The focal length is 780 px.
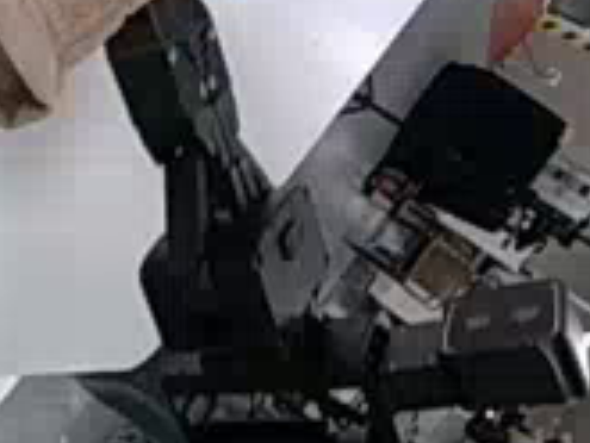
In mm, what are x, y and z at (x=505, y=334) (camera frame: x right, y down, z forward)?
(75, 40, 310)

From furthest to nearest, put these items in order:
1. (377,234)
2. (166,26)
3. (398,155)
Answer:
(377,234) > (398,155) > (166,26)

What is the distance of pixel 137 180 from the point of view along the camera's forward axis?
1.714 ft

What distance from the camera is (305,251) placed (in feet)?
1.163

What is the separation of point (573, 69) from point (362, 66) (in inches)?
230.48

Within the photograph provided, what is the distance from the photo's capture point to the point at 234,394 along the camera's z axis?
363mm

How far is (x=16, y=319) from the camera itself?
49.6cm

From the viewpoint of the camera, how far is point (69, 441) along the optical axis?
2.909 meters

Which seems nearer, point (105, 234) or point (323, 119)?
point (105, 234)

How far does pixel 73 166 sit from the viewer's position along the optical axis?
441mm

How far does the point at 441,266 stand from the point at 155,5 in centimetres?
577.5

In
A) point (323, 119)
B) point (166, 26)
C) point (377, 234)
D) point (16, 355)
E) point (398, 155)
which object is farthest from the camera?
point (377, 234)

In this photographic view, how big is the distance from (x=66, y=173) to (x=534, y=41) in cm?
634.4

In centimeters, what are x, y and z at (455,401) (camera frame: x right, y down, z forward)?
(6.0, 6.9, 32.5)

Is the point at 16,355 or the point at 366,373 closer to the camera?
the point at 366,373

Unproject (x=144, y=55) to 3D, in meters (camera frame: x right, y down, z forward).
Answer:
(-0.059, -0.065, 0.296)

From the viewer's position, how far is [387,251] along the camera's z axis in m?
6.022

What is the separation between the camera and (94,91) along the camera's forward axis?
0.409 meters

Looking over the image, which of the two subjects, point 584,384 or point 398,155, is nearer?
point 584,384

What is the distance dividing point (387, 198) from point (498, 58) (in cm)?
160.1

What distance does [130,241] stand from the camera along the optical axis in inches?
22.58

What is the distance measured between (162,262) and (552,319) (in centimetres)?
14.8

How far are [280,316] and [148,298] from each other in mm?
55
